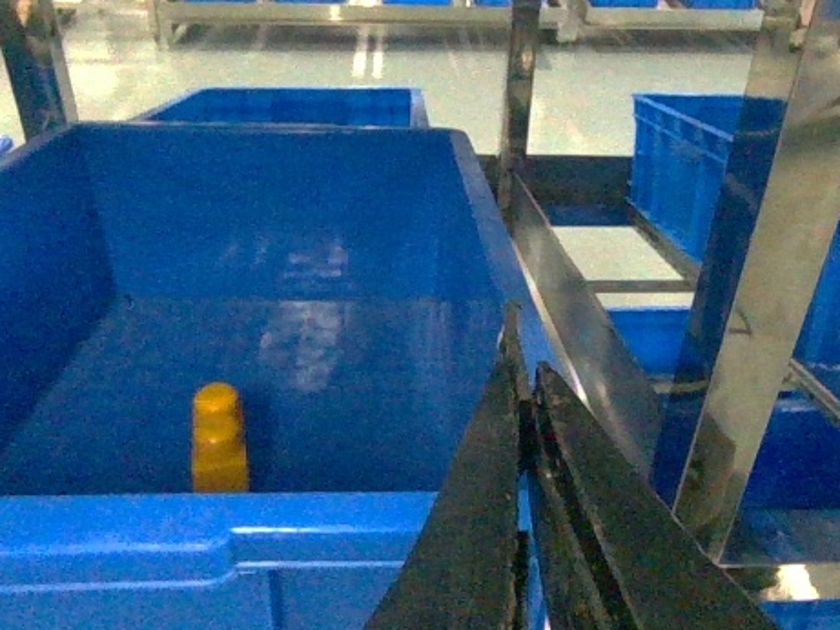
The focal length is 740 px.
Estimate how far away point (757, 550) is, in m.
0.452
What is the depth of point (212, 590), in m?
0.220
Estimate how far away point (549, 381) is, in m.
0.092
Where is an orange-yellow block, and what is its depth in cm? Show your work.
Location: (217, 437)
Edge pixels: (194, 436), (243, 436)
Size in the image = 243 - 194 = 49 px
True size ≈ 2.8 cm
Depth = focal length × true size / size in the image = 740 × 2.8 / 49 = 42.3 cm
